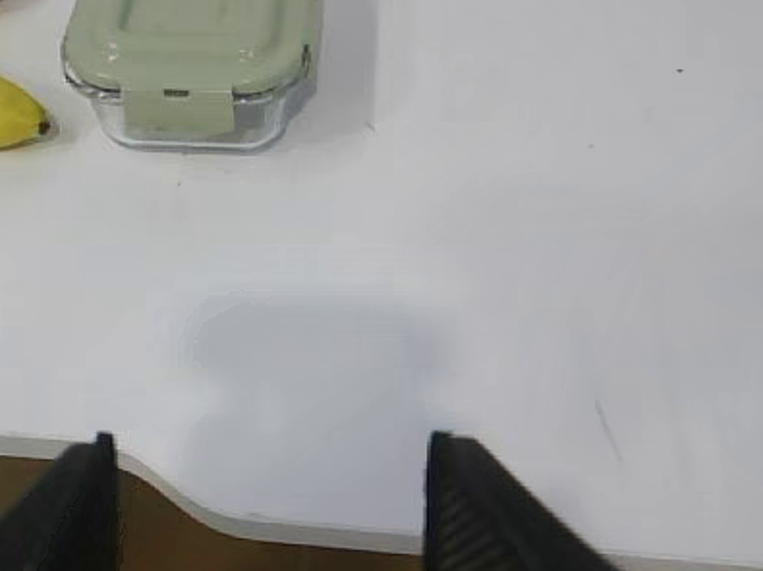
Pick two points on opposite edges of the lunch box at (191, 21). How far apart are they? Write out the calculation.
True size ≈ 10.9 cm
Opposite edges: (68, 21), (321, 21)
Size in pixels = 321 - 68 = 253 px
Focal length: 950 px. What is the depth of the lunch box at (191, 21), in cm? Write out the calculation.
Distance from the camera = focal length × true size / size in pixels = 950 × 10.9 / 253 = 40.9 cm
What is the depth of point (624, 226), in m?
0.41
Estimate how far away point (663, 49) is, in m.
0.48
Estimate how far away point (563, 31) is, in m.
0.49
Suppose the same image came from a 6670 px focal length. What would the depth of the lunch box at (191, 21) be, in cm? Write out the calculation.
Distance from the camera = focal length × true size / size in pixels = 6670 × 10.9 / 253 = 287.4 cm
